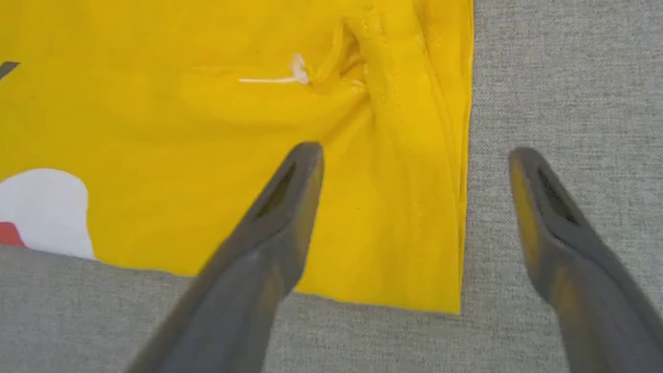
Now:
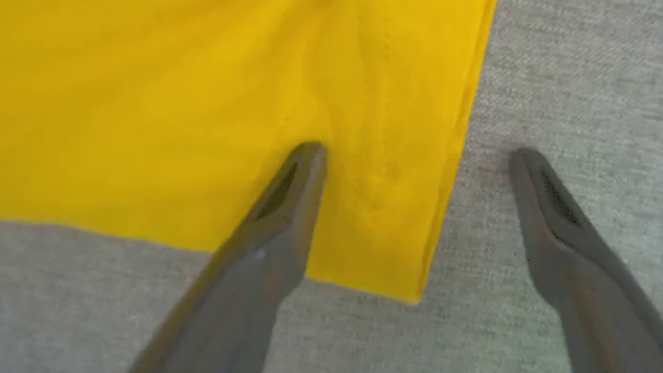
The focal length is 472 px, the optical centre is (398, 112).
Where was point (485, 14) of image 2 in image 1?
[463, 124]
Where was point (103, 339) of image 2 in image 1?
[262, 370]
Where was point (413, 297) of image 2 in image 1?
[453, 316]
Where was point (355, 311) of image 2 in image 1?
[417, 330]
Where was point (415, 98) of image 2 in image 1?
[427, 181]
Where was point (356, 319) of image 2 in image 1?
[418, 337]
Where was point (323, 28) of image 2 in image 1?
[371, 149]
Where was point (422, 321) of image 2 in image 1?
[462, 334]
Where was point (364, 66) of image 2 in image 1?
[395, 166]
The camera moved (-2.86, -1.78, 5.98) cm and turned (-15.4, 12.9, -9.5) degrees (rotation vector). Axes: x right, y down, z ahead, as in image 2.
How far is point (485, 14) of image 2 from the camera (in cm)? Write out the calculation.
Match in image 1: (463, 124)
Lens distortion: small
Without the rotation = (463, 124) rotated by (15.4, -12.9, 9.5) degrees = (364, -3)
Shift in x = 364 - 485 = -121 px
Pixels from centre = 364 - 398 = -34 px
Depth = (focal length · move right - pixels from centre · move ahead) / shift = (472 · (-2.86) - (-34) · 5.98) / (-121) = (-1349.92 - (-203.32)) / (-121) = -1146.6 / (-121) = 9.5 cm
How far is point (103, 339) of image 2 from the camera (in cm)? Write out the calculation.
Match in image 1: (262, 370)
Lens distortion: small
Without the rotation = (262, 370) rotated by (15.4, -12.9, 9.5) degrees = (125, 207)
Shift in y = 207 - 339 = -132 px
Pixels from centre = 207 - 112 = 95 px
Depth = (focal length · move down - pixels from centre · move ahead) / shift = (472 · (-1.78) - 95 · 5.98) / (-132) = (-840.16 - 568.1) / (-132) = -1408.26 / (-132) = 10.7 cm
